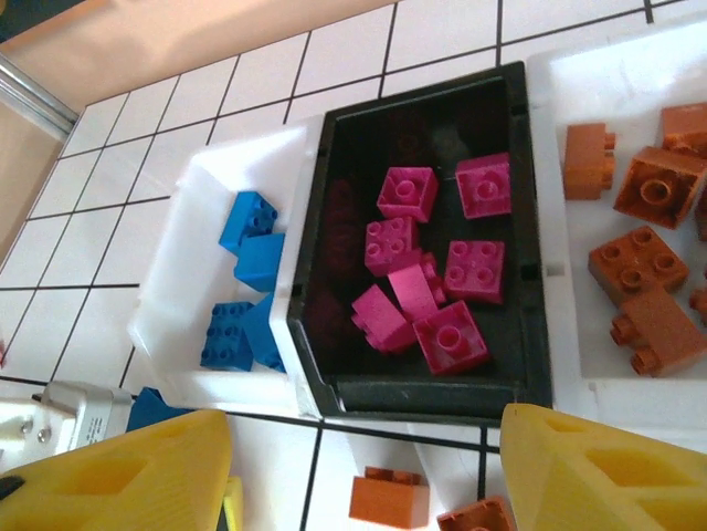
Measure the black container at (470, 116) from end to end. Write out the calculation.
Physical span ≈ 18.0 cm
Endpoints: (399, 95), (425, 419)
Span in pixels = sqrt((425 - 399)^2 + (419 - 95)^2) = 325 px
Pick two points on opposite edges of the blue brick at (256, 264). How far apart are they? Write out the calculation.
Physical span ≈ 3.8 cm
Endpoints: (252, 286), (263, 235)
Span in pixels = sqrt((263 - 252)^2 + (286 - 235)^2) = 52 px
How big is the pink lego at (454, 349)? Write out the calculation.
Physical span ≈ 3.4 cm
Endpoints: (437, 312), (464, 370)
Span in pixels = sqrt((464 - 437)^2 + (370 - 312)^2) = 64 px
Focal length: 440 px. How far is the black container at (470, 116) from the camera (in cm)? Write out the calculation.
Distance from the camera = focal length * physical span / span in pixels = 440 * 18.0 / 325 = 24.4 cm
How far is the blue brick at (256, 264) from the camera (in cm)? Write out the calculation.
Distance from the camera = focal length * physical span / span in pixels = 440 * 3.8 / 52 = 32.2 cm
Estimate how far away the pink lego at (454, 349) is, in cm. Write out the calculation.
Distance from the camera = focal length * physical span / span in pixels = 440 * 3.4 / 64 = 23.4 cm
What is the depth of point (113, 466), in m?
0.070
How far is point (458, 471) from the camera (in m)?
0.229
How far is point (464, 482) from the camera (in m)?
0.226
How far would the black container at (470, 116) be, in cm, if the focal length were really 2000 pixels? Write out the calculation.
Distance from the camera = focal length * physical span / span in pixels = 2000 * 18.0 / 325 = 110.8 cm
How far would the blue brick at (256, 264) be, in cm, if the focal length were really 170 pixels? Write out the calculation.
Distance from the camera = focal length * physical span / span in pixels = 170 * 3.8 / 52 = 12.4 cm
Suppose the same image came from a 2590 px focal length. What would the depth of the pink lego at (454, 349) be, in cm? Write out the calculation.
Distance from the camera = focal length * physical span / span in pixels = 2590 * 3.4 / 64 = 137.6 cm
